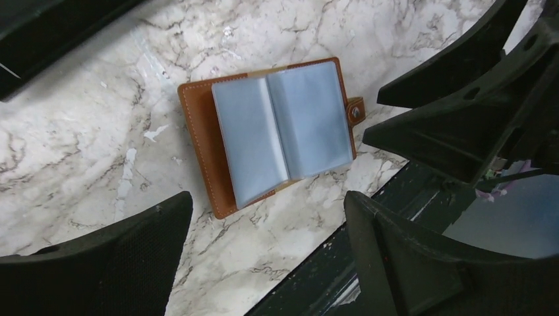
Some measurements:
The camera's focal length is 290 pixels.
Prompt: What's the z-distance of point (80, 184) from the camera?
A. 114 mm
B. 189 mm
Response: B

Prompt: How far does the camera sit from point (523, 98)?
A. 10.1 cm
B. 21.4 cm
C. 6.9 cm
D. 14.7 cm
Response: D

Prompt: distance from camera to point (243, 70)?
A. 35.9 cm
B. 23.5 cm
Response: B

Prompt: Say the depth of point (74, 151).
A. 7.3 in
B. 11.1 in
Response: A

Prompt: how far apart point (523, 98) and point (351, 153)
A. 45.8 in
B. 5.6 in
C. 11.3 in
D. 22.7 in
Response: B

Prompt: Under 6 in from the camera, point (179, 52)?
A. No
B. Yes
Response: A

